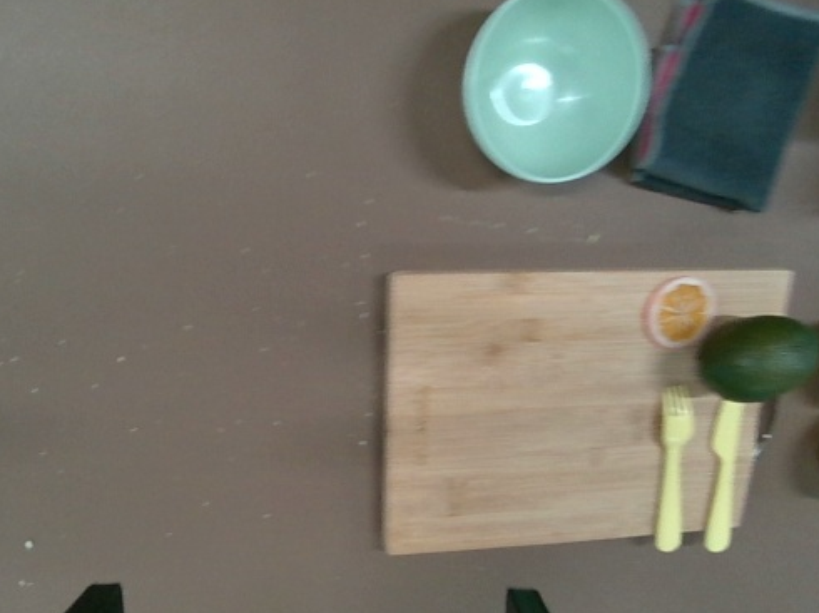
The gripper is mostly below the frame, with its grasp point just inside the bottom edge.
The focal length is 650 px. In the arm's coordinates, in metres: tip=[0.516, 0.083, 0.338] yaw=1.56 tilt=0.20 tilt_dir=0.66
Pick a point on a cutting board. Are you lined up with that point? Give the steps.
Cutting board: at (523, 374)
Where the gripper would land: (286, 327)
Offset right in the picture ≈ 0.183 m
Offset up in the picture ≈ -0.043 m
Picture right, in the arm's axes = (cos(yaw), sin(yaw)) = (cos(1.56), sin(1.56)) = (0.011, 1.000)
Picture up, in the arm's axes = (-sin(yaw), cos(yaw)) = (-1.000, 0.011)
Move = offset right * picture right + offset up * picture up = 0.183 * (0.011, 1.000) + (-0.043) * (-1.000, 0.011) = (0.045, 0.183) m
Goal = tip + move = (0.516, 0.083) + (0.045, 0.183) = (0.561, 0.266) m
Length of the move = sqrt(0.045^2 + 0.183^2) = 0.188 m
Lined up (within 0.02 m)? 0.188 >= 0.02, so no
